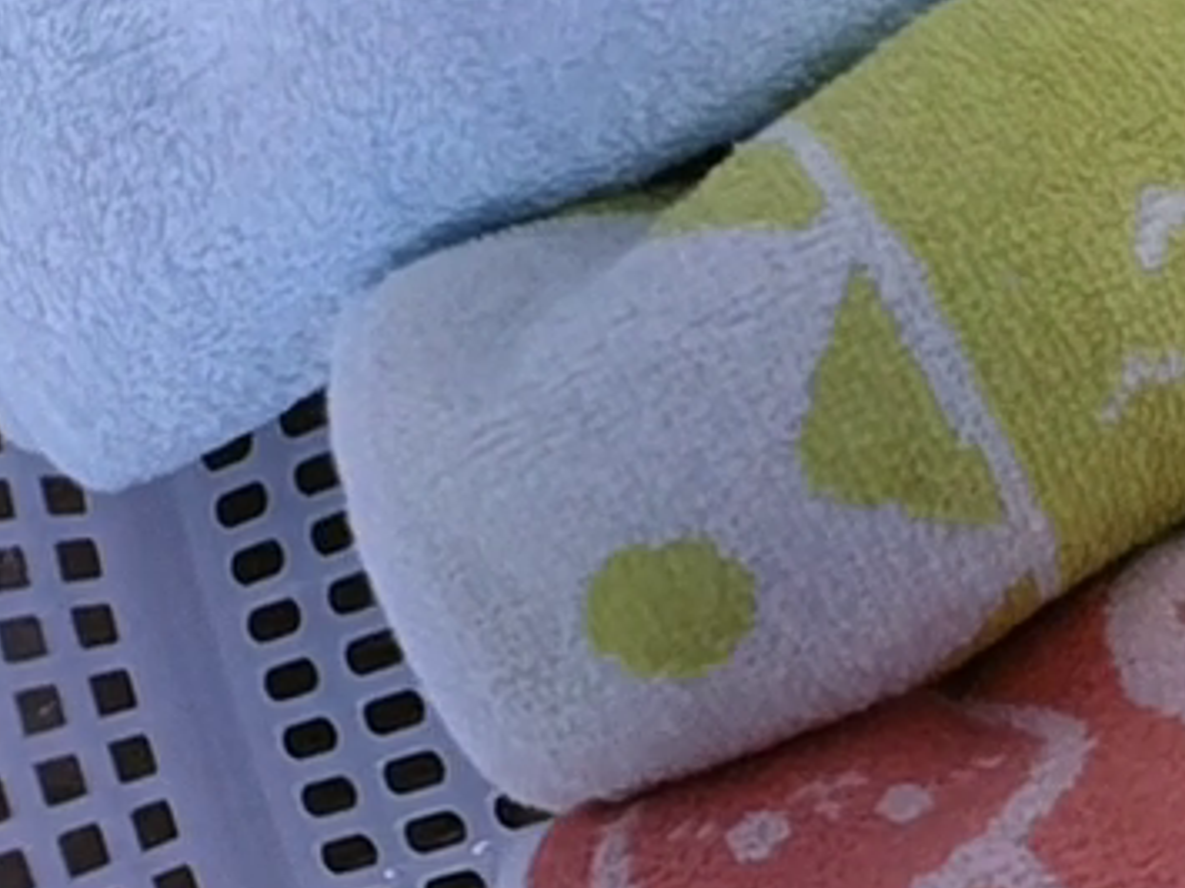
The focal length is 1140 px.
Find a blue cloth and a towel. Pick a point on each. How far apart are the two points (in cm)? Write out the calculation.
Blue cloth: at (292, 18), depth ≈ 10.8 cm
Towel: at (692, 495), depth ≈ 10.1 cm
Gap in the image plane ≈ 7.0 cm
Depth gap = 10.8 - 10.1 = 0.7 cm
Distance = √(gap in the image plane² + depth gap²) = √(7.0² + 0.7²) = 7.0 cm
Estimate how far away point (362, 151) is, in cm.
11.2
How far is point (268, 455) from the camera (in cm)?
16.5
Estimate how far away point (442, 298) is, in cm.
11.2
